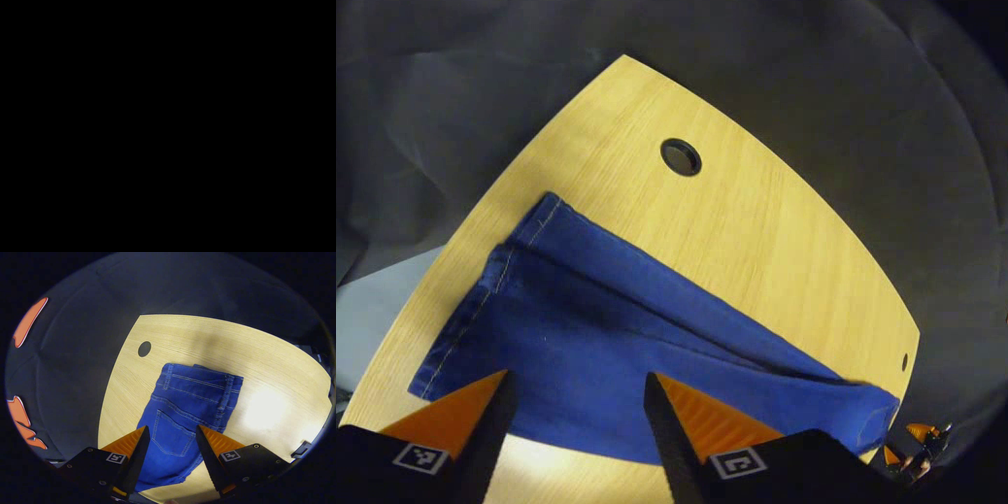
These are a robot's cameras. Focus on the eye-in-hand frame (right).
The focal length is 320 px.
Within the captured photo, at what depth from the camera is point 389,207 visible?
1.593ft

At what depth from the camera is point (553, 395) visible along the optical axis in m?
0.21

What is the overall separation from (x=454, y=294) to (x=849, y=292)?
58.7cm

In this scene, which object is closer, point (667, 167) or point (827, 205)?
point (667, 167)

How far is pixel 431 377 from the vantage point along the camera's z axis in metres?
0.15

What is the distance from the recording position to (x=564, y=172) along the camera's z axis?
27.4 cm

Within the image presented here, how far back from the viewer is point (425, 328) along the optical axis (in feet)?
0.56

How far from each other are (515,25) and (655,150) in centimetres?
30.1

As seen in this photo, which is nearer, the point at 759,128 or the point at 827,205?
the point at 759,128

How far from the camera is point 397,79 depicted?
0.26 m

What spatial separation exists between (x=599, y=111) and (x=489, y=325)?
290 mm

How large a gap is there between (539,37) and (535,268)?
394mm

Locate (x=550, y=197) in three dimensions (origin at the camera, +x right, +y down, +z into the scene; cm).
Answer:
(-10.3, -5.4, 24.9)

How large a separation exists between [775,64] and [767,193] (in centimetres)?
20.7

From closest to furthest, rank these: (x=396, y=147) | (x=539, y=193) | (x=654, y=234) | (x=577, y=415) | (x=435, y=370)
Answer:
(x=435, y=370) → (x=577, y=415) → (x=539, y=193) → (x=654, y=234) → (x=396, y=147)

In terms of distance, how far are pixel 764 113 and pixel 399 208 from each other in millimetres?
789

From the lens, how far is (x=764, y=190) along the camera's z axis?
43.3 centimetres

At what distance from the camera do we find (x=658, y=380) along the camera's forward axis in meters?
0.14

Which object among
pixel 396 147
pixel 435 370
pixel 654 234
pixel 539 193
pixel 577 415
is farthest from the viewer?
pixel 396 147

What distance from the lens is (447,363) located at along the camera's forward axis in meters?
0.16

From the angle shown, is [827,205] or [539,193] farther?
[827,205]

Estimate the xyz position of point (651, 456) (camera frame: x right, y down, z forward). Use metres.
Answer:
(-0.003, 0.217, 0.235)

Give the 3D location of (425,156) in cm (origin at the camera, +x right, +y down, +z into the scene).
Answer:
(-45.5, -21.7, 42.7)
